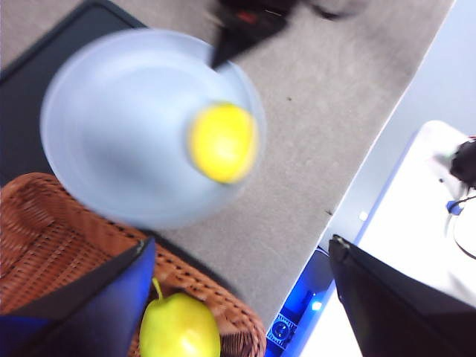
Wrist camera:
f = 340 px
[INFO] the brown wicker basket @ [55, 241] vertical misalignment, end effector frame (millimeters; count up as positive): -120
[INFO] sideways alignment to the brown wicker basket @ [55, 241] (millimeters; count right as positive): -204
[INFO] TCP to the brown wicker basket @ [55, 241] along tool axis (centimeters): 20.6
